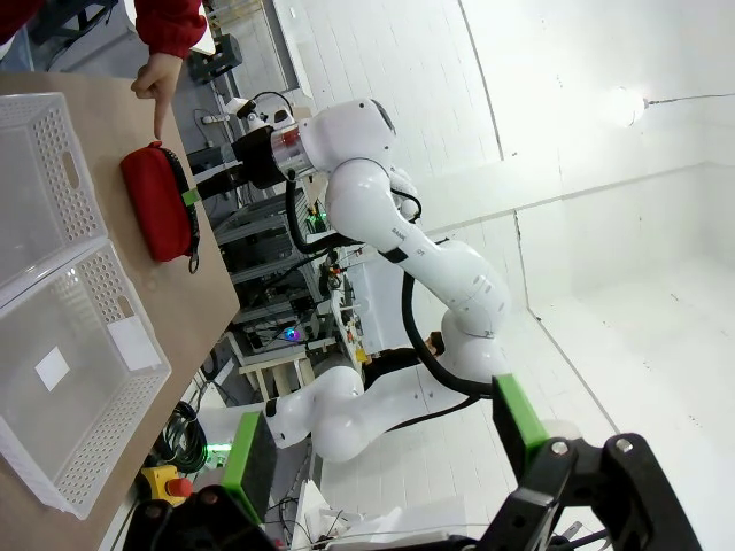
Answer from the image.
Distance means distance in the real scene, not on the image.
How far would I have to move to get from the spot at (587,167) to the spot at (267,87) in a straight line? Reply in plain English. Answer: Straight-line distance, the spot at (587,167) to the spot at (267,87): 3.21 metres.
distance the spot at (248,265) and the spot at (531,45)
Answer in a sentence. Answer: The distance of the spot at (248,265) from the spot at (531,45) is about 3.15 metres.
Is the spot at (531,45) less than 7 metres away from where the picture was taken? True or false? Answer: true
